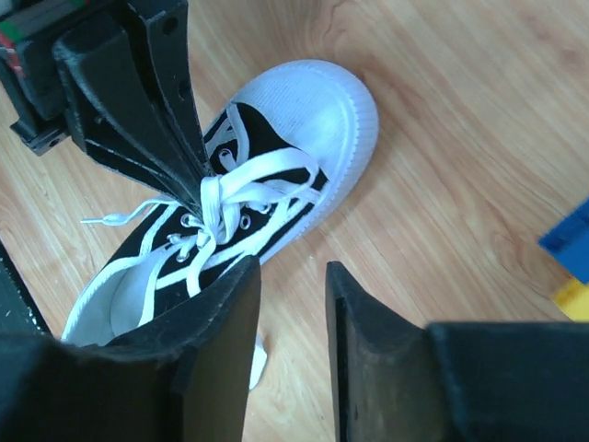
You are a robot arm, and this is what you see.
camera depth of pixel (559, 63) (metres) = 0.202
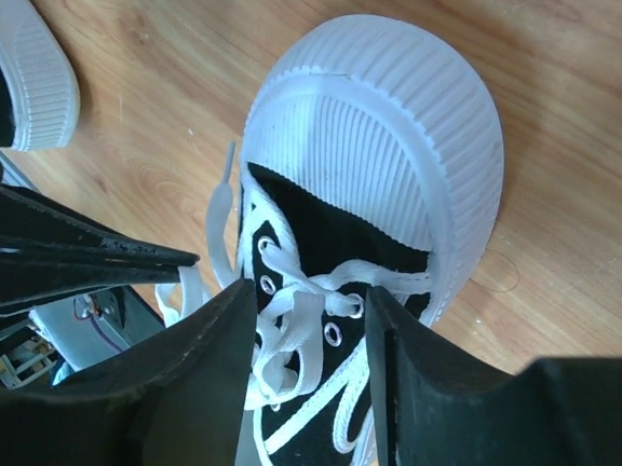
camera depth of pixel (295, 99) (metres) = 0.130
